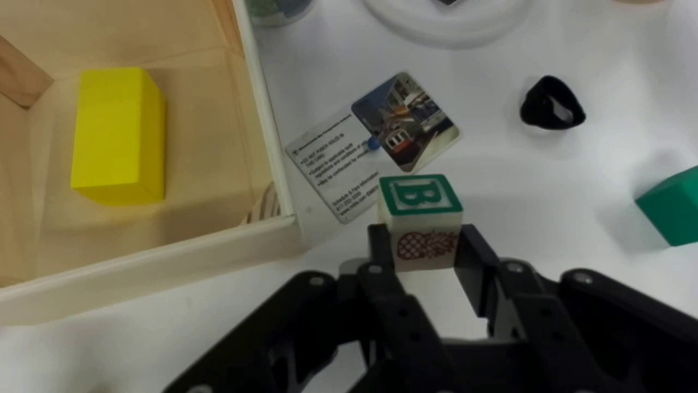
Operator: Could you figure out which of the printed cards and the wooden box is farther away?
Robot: the printed cards
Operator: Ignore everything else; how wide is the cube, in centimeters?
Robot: 3 cm
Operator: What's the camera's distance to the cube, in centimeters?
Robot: 16 cm
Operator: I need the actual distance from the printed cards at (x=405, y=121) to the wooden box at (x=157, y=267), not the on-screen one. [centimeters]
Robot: 15 cm
